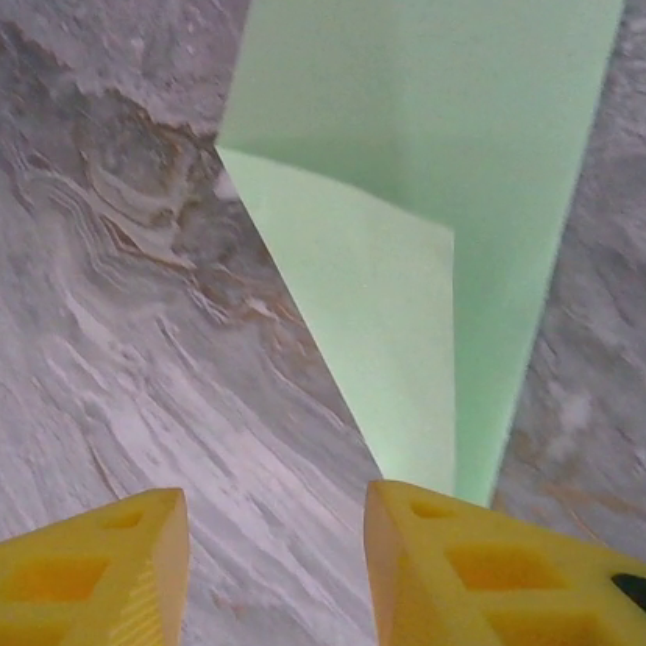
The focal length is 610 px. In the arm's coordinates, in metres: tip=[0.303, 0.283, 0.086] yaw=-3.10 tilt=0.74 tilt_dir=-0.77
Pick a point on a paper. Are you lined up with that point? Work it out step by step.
Paper: pixel (440, 95)
Spot straight below the gripper: (423, 438)
Gap right in the picture ~ 0.009 m
Gap up in the picture ~ 0.085 m
Picture right, in the arm's axes = (cos(yaw), sin(yaw)) = (cos(-3.10), sin(-3.10)) = (-0.999, -0.042)
Picture up, in the arm's axes = (-sin(yaw), cos(yaw)) = (0.042, -0.999)
Move = gap right * picture right + gap up * picture up = 0.009 * (-0.999, -0.042) + 0.085 * (0.042, -0.999) = (-0.005, -0.085) m
Target = tip + move = (0.303, 0.283) + (-0.005, -0.085) = (0.298, 0.198) m
Length of the move = sqrt((-0.005)**2 + (-0.085)**2) = 0.085 m
Lined up (within 0.02 m)? 0.085 >= 0.02, so no
